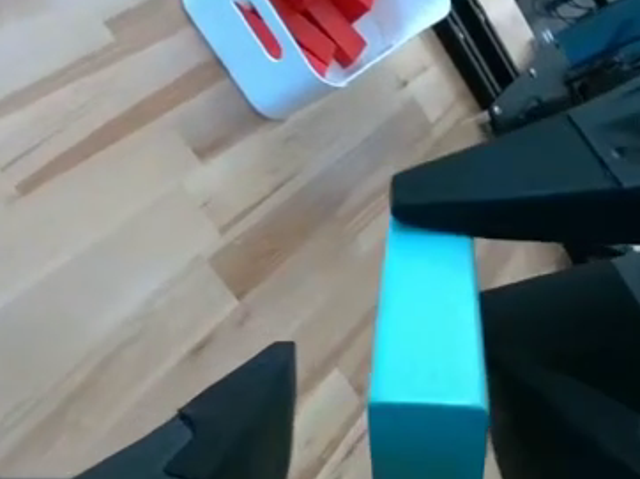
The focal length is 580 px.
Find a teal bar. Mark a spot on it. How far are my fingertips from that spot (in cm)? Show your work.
Where the fingertips would meet: at (400, 372), depth ≈ 11.0 cm
Teal bar: at (423, 382), depth ≈ 7.3 cm
Forward = object depth - fingertip depth = 7.3 - 11.0 = -3.7 cm
Right of the fingertips ≈ 0.0 cm
Down from the fingertips ≈ -0.5 cm
Distance = √(forward² + right² + down²) = √((-3.7)² + 0.0² + (-0.5)²) = 3.7 cm
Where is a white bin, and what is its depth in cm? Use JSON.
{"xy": [264, 64], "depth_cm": 40.7}
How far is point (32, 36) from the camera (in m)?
0.35
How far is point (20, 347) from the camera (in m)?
0.32
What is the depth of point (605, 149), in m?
0.10
